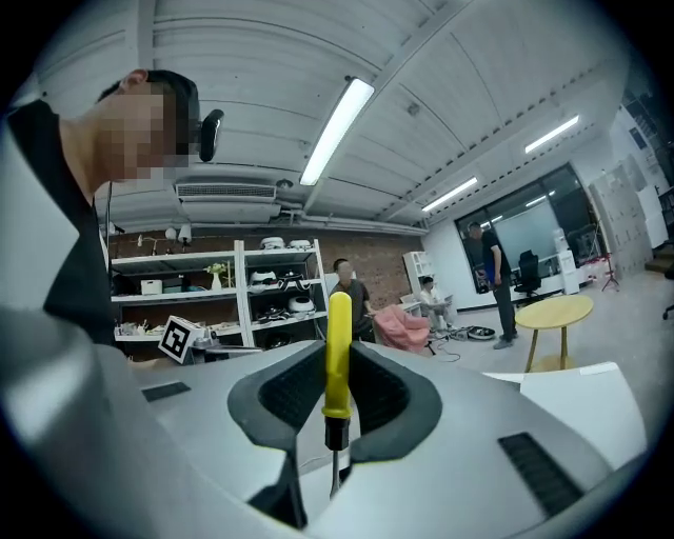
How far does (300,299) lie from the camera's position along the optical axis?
214.6 cm

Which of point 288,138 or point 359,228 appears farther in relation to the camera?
point 359,228

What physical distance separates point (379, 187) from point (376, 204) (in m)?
0.610

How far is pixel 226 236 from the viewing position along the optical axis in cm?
233.6

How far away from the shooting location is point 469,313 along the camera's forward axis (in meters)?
3.567

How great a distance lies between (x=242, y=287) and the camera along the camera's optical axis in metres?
1.643

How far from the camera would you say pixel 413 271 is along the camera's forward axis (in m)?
3.844

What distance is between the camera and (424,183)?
268.8 cm

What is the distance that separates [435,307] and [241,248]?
352.6cm

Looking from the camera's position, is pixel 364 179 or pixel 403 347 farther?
pixel 364 179

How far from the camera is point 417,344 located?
73.99 inches

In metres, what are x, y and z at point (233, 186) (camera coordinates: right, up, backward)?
(-1.337, 1.000, -1.710)

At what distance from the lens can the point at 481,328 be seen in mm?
2013

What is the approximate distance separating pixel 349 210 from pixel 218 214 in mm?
2504

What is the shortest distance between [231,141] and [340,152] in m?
1.245

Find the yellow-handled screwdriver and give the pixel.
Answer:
(338, 354)

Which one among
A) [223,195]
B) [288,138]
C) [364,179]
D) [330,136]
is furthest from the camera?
[364,179]

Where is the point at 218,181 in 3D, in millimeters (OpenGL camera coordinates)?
(-1665, 1165, -1774)
